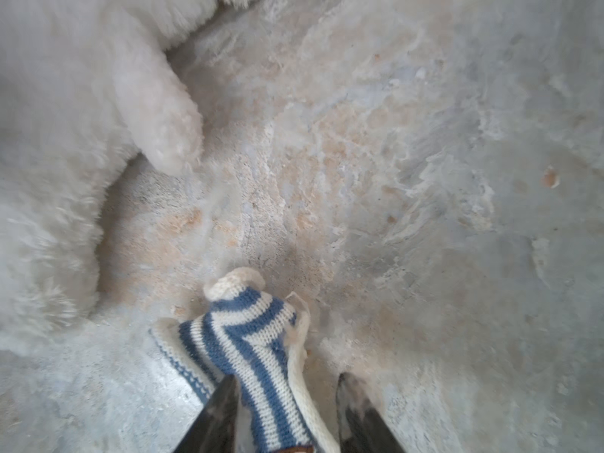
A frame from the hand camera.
Point (20, 419) has a depth from the camera of 6.9 inches.
Depth-wise, point (391, 16) exceeds point (461, 359) by 1.4 inches.
Going straight from point (188, 125) to point (520, 196) covers 7.5 inches.
Comparing how far point (520, 196) and point (287, 36) are from the camera, the farther is point (287, 36).
A string stretched from point (20, 419) to point (461, 359) would measure 12.6 inches.
